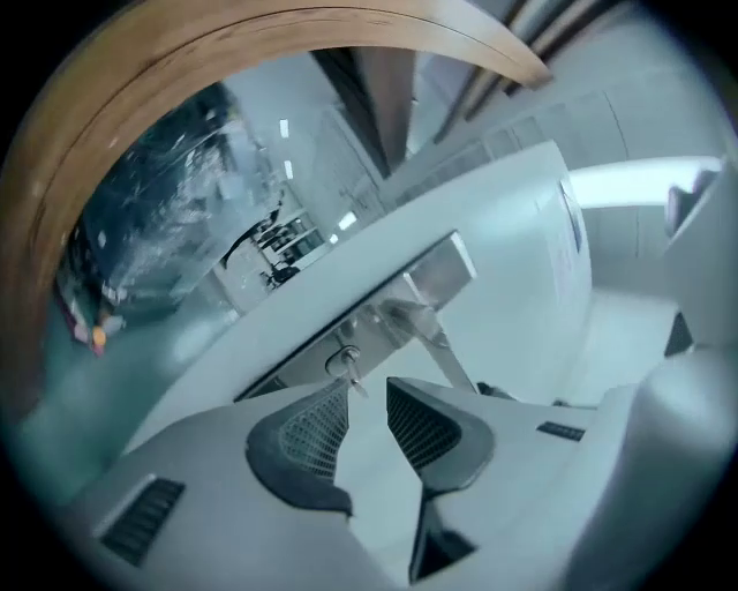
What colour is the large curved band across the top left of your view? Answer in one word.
Brown
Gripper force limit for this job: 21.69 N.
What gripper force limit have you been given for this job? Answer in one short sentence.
My gripper force limit for this job is 21.69 N.
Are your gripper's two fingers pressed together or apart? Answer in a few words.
Apart, with a gap between them.
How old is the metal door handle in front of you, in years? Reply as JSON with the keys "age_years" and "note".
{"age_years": null, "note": "The handle's age can't be told from the photo."}
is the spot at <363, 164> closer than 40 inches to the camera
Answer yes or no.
no
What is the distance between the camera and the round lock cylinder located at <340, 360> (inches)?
The depth is 6.9 inches.
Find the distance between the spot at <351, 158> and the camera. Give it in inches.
About 77.5 inches from the camera.
